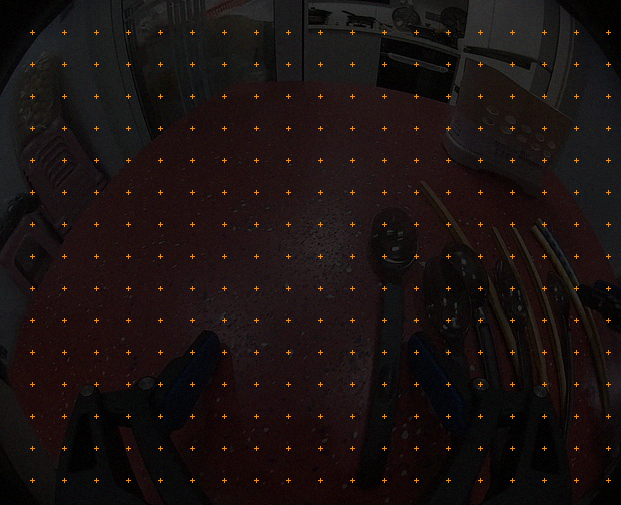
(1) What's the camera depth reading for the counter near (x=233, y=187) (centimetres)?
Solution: 19.1
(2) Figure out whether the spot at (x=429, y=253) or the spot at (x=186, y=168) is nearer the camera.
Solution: spot at (x=429, y=253)
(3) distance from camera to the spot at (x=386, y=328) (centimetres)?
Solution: 11.6
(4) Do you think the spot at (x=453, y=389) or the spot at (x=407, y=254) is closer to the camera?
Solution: spot at (x=453, y=389)
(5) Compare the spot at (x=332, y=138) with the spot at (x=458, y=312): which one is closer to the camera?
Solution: spot at (x=458, y=312)
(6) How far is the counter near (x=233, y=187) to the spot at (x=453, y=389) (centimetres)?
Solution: 20.5
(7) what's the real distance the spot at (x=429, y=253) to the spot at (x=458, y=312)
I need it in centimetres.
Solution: 5.0
